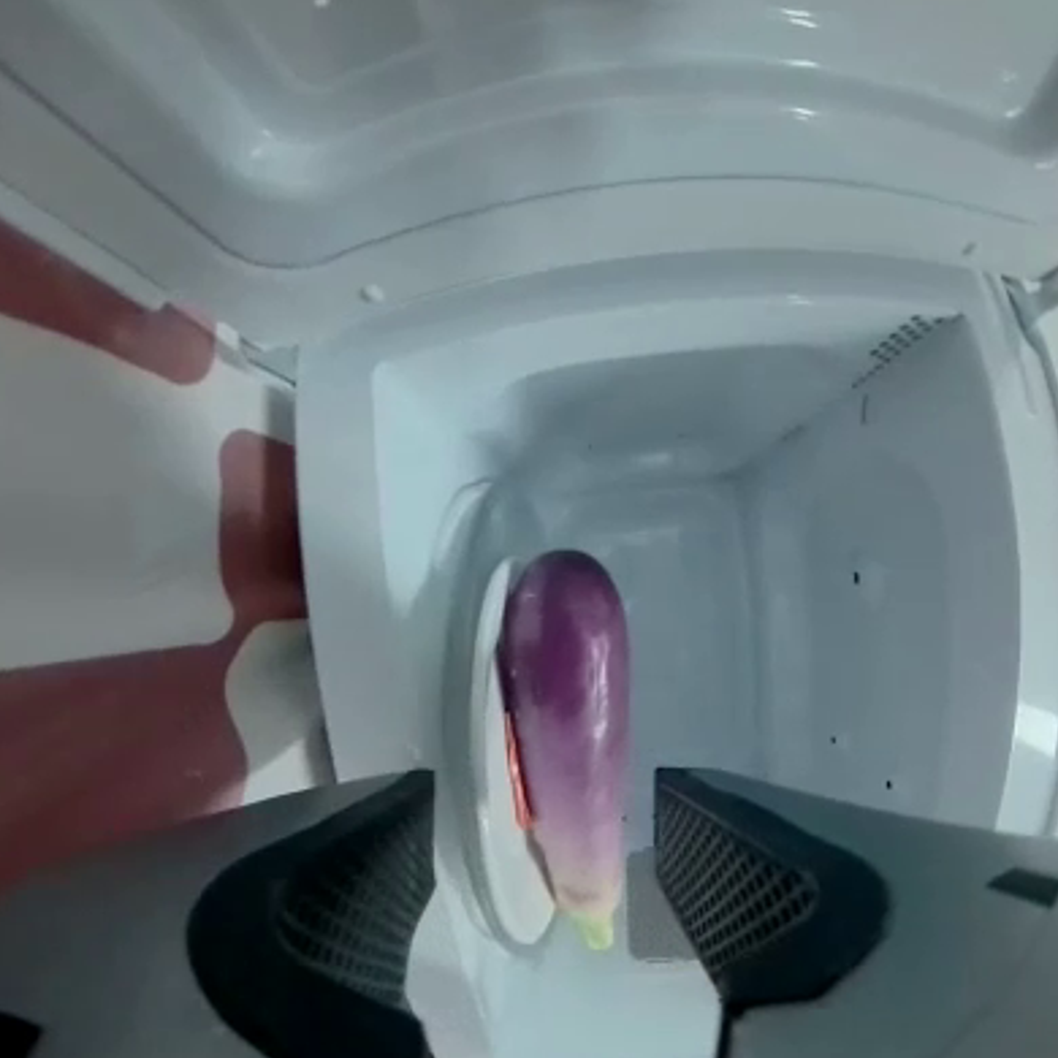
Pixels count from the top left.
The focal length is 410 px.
I'm curious how wide the purple eggplant near <562, 636> is. (Unit: mm) A rough figure will do. -> 39
